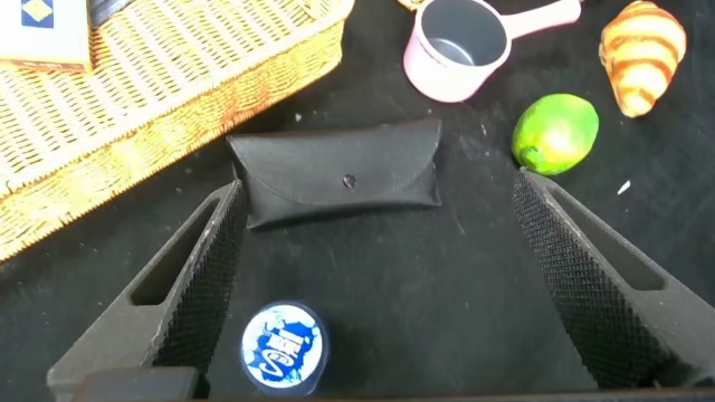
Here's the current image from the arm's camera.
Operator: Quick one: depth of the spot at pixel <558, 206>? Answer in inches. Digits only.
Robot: 4
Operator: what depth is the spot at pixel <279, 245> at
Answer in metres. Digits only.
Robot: 0.28
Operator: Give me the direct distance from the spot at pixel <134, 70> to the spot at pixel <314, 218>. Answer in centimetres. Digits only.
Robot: 20
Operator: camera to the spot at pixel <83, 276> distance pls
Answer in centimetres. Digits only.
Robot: 25
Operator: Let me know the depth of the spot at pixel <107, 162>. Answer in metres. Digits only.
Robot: 0.24
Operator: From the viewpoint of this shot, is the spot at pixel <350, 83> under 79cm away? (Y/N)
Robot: Y
